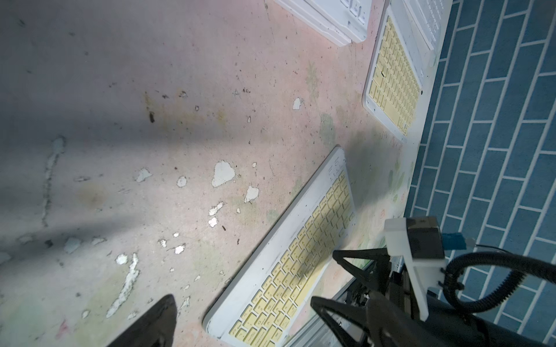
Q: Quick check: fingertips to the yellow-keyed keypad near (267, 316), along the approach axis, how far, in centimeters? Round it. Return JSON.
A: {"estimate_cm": 8}
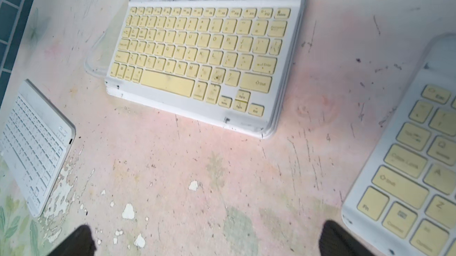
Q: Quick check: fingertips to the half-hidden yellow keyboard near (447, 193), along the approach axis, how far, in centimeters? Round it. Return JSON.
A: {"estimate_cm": 5}
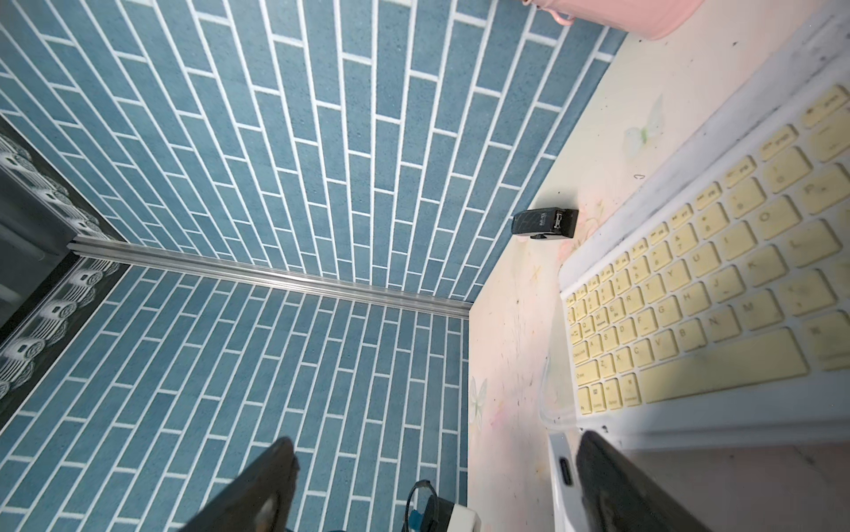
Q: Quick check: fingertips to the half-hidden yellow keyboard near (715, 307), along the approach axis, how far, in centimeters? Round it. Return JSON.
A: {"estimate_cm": 7}
